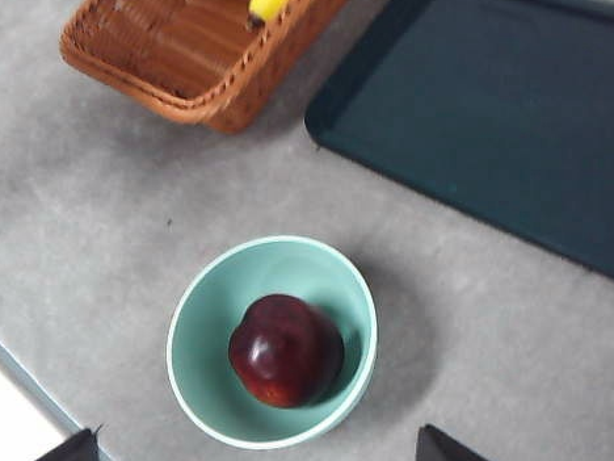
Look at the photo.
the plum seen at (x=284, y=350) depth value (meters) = 0.306
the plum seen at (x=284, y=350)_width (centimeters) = 6.1
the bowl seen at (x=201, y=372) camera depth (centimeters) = 34.8
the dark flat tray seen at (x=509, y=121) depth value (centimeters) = 36.6
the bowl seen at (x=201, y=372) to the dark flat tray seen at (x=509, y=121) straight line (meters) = 0.243
